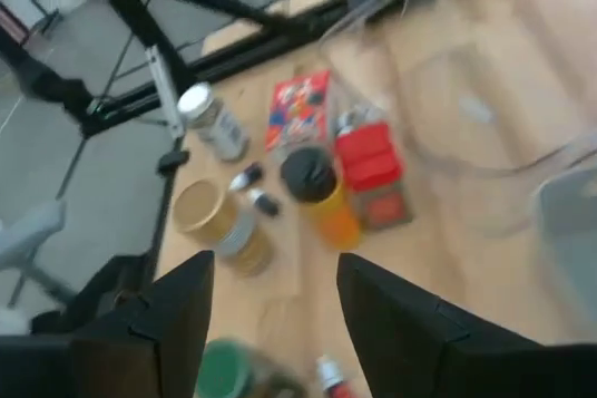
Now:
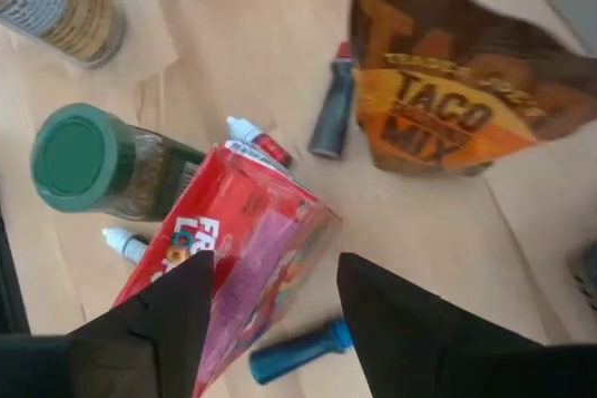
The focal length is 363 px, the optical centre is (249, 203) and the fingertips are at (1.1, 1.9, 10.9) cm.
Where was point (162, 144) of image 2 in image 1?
[270, 375]
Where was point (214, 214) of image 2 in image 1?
out of view
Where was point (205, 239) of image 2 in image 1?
out of view
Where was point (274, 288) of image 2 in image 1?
out of view
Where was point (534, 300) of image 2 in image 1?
out of view
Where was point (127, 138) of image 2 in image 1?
[251, 370]
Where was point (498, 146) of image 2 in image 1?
out of view
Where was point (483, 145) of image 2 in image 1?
out of view
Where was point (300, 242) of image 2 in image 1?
out of view
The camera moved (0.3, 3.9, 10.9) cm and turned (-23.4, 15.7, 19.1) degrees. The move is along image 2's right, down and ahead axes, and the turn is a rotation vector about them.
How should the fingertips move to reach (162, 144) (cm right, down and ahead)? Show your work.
Match in image 1: (270, 375)
Lens distortion: small
Without the rotation = (270, 375) rotated by (23.4, -15.7, -19.1) degrees = (200, 219)
Parallax in y = 219 - 144 = 75 px
Pixels from centre = 219 - 203 = 16 px
Depth = (focal length × move down - pixels from centre × move ahead) / parallax = (363 × 3.9 - 16 × 10.9) / 75 = (1415.7 - 174.4) / 75 = 1241.3 / 75 = 16.6 cm
Right of the camera = (x - centre x) × depth / focal length = (162 - 249) × 16.6 / 363 = -4.0 cm
Down from the camera = (y - centre y) × depth / focal length = (144 - 203) × 16.6 / 363 = -2.7 cm
From the fingertips = (right, down, depth) - fingertips = (-4.0, -2.7, 16.6) - (1.1, 1.9, 10.9) = (-5.1, -4.6, 5.7) cm
Would the fingertips close on that exact spot? no
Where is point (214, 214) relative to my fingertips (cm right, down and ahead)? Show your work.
Match in image 1: out of view, so can't triangulate
Depth ≈ 11.0 cm
Right of the camera = (x - centre x) × depth / focal length = (214 - 249) × 11.0 / 363 = -1.1 cm
Down from the camera = (y - centre y) × depth / focal length = (214 - 203) × 11.0 / 363 = 0.3 cm
From the fingertips = (right, down, depth) - fingertips = (-1.1, 0.3, 11.0) - (1.1, 1.9, 10.9) = (-2.2, -1.6, 0.1) cm
Would the fingertips close on that exact spot? maybe
